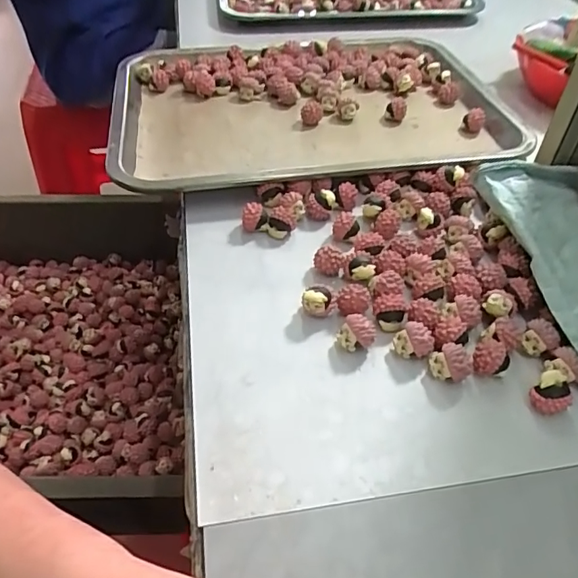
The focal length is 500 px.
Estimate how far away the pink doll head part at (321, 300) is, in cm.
30.6
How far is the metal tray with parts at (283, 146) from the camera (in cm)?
48.7
